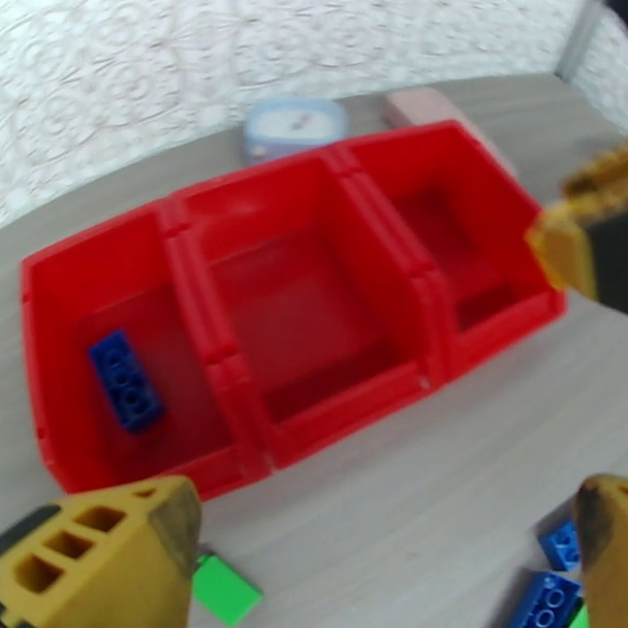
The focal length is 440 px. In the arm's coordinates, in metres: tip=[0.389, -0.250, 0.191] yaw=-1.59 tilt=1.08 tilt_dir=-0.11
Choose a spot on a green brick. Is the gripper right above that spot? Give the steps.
Green brick: at (227, 596)
Going straight down, the gripper lands at: (332, 538)
Error right in the picture ≈ -0.062 m
Error up in the picture ≈ -0.046 m
Picture right, in the arm's axes = (cos(yaw), sin(yaw)) = (cos(-1.59), sin(-1.59)) = (-0.019, -1.000)
Picture up, in the arm's axes = (-sin(yaw), cos(yaw)) = (1.000, -0.019)
Move = error right * picture right + error up * picture up = -0.062 * (-0.019, -1.000) + (-0.046) * (1.000, -0.019) = (-0.045, 0.063) m
Goal = tip + move = (0.389, -0.250) + (-0.045, 0.063) = (0.344, -0.187) m
Length of the move = sqrt((-0.045)^2 + 0.063^2) = 0.077 m
Lined up (within 0.02 m)? 0.077 >= 0.02, so no
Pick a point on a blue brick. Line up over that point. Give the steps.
Blue brick: at (135, 402)
Going straight down, the gripper lands at: (332, 538)
Error right in the picture ≈ -0.135 m
Error up in the picture ≈ 0.069 m
Picture right, in the arm's axes = (cos(yaw), sin(yaw)) = (cos(-1.59), sin(-1.59)) = (-0.019, -1.000)
Picture up, in the arm's axes = (-sin(yaw), cos(yaw)) = (1.000, -0.019)
Move = error right * picture right + error up * picture up = -0.135 * (-0.019, -1.000) + 0.069 * (1.000, -0.019) = (0.072, 0.134) m
Goal = tip + move = (0.389, -0.250) + (0.072, 0.134) = (0.461, -0.116) m
Length of the move = sqrt(0.072^2 + 0.134^2) = 0.152 m
Lined up before the move (within 0.02 m)? 0.152 >= 0.02, so no
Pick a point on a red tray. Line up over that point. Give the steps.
Red tray: at (293, 297)
Going straight down, the gripper lands at: (332, 538)
Error right in the picture ≈ -0.036 m
Error up in the picture ≈ 0.167 m
Picture right, in the arm's axes = (cos(yaw), sin(yaw)) = (cos(-1.59), sin(-1.59)) = (-0.019, -1.000)
Picture up, in the arm's axes = (-sin(yaw), cos(yaw)) = (1.000, -0.019)
Move = error right * picture right + error up * picture up = -0.036 * (-0.019, -1.000) + 0.167 * (1.000, -0.019) = (0.168, 0.033) m
Goal = tip + move = (0.389, -0.250) + (0.168, 0.033) = (0.557, -0.217) m
Length of the move = sqrt(0.168^2 + 0.033^2) = 0.171 m
Lined up before the move (within 0.02 m)? 0.171 >= 0.02, so no
